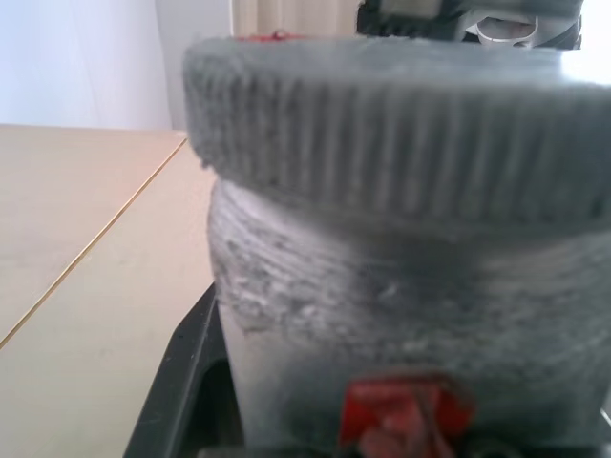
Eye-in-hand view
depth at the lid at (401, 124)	50mm
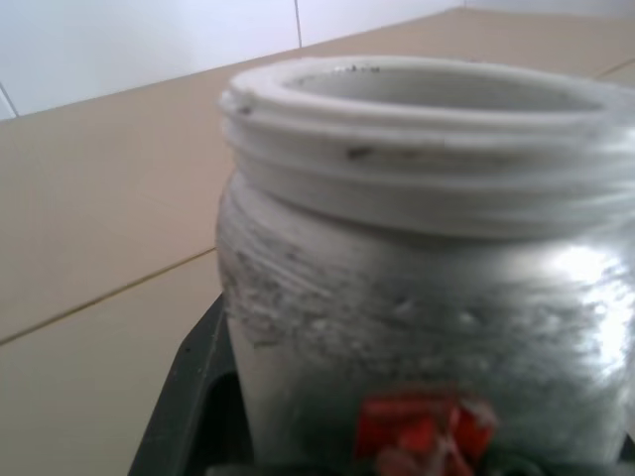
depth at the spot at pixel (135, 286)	184mm
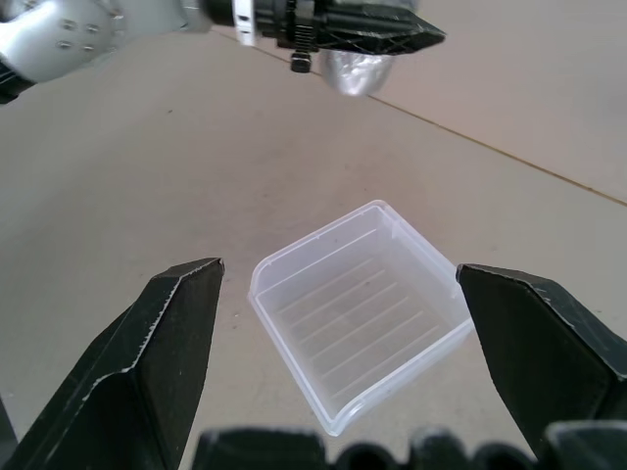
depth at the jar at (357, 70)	260mm
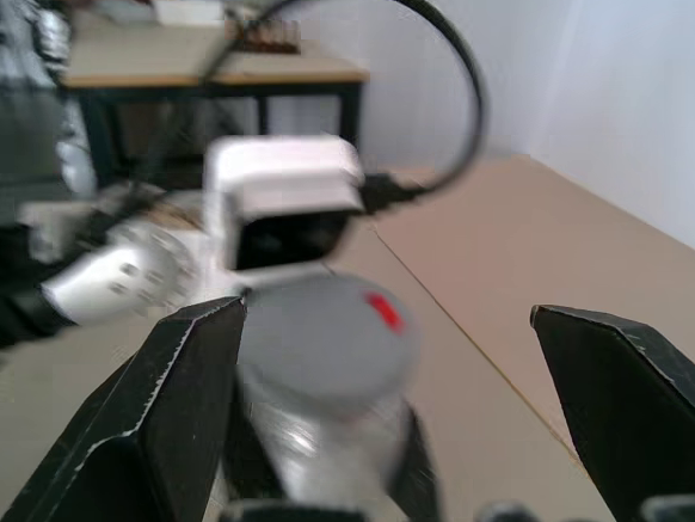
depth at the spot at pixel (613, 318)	79mm
